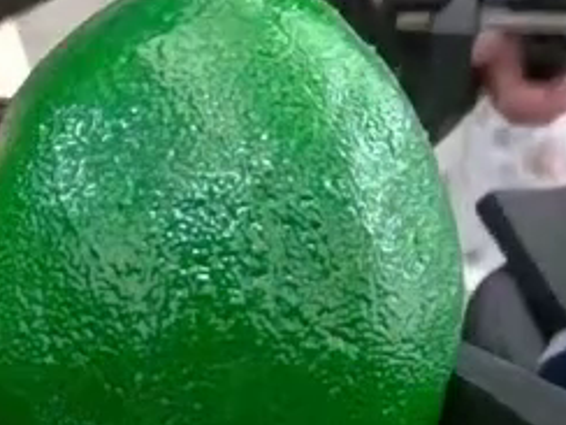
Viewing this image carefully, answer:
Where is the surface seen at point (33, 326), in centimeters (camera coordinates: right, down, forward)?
(-2.8, 1.3, 8.1)

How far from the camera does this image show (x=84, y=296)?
0.263ft

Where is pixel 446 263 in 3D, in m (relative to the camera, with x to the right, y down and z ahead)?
(0.018, 0.006, 0.091)

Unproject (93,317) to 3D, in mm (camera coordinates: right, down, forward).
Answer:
(-21, 11, 80)

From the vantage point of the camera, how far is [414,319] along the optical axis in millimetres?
86

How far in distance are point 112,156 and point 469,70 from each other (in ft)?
1.570

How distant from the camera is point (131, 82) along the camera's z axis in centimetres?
8.1

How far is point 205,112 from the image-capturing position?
3.18 inches

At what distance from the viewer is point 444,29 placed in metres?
0.469

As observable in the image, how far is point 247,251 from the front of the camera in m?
0.081

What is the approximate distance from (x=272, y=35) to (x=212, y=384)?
39 millimetres

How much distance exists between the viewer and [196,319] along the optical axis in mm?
81

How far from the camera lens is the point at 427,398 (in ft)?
0.294

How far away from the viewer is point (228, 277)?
0.081 m

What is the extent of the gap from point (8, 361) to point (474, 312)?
119.9 centimetres

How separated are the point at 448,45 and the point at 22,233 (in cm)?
43.2

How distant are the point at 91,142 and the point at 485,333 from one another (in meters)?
1.186

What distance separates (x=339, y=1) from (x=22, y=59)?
0.264 meters
